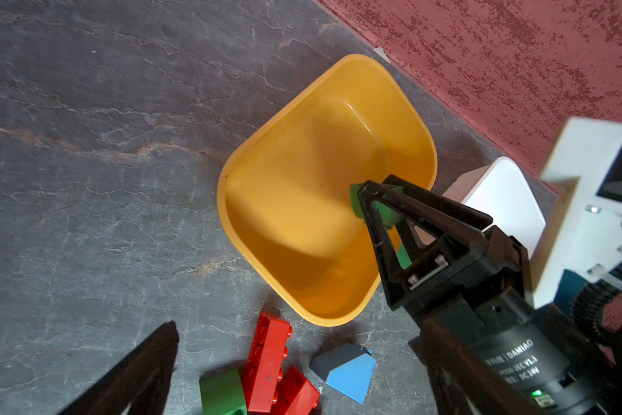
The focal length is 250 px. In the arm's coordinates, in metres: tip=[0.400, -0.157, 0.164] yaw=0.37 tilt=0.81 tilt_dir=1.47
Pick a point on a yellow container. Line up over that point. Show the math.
Yellow container: at (349, 133)
Where the gripper would land: (224, 289)
Gap right in the picture ≈ 0.144 m
Gap up in the picture ≈ 0.173 m
Picture right, in the arm's axes = (cos(yaw), sin(yaw)) = (cos(0.37), sin(0.37)) = (0.932, 0.362)
Picture up, in the arm's axes = (-sin(yaw), cos(yaw)) = (-0.362, 0.932)
Move = gap right × picture right + gap up × picture up = 0.144 × (0.932, 0.362) + 0.173 × (-0.362, 0.932) = (0.072, 0.213) m
New position = tip + move = (0.400, -0.157) + (0.072, 0.213) = (0.472, 0.056) m
Distance to move = √(0.072² + 0.213²) = 0.225 m
Already lined up (within 0.02 m)? 0.225 ≥ 0.02, so no
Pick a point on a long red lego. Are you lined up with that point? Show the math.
Long red lego: at (273, 330)
Where the gripper would land: (224, 289)
Gap right in the picture ≈ 0.038 m
Gap up in the picture ≈ -0.030 m
Picture right, in the arm's axes = (cos(yaw), sin(yaw)) = (cos(0.37), sin(0.37)) = (0.932, 0.362)
Picture up, in the arm's axes = (-sin(yaw), cos(yaw)) = (-0.362, 0.932)
Move = gap right × picture right + gap up × picture up = 0.038 × (0.932, 0.362) + (-0.030) × (-0.362, 0.932) = (0.046, -0.014) m
New position = tip + move = (0.400, -0.157) + (0.046, -0.014) = (0.446, -0.171) m
Distance to move = √(0.046² + (-0.014)²) = 0.048 m
Lined up (within 0.02 m)? 0.048 ≥ 0.02, so no
